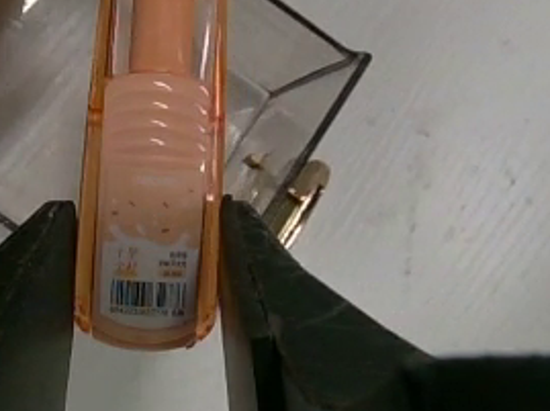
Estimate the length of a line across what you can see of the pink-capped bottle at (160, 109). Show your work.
True size ≈ 2.4 cm
Edges: (89, 106), (224, 112)
Size in pixels = √((224 − 89)² + (112 − 106)²) = 135 px
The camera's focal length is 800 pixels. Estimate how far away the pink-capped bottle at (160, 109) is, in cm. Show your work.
Depth = focal length × true size ÷ size in pixels = 800 × 2.4 ÷ 135 = 14.2 cm
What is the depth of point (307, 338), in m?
0.081
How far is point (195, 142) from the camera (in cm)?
13.8
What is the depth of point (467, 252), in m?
0.260
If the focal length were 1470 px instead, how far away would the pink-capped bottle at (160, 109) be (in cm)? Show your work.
Depth = focal length × true size ÷ size in pixels = 1470 × 2.4 ÷ 135 = 26.1 cm
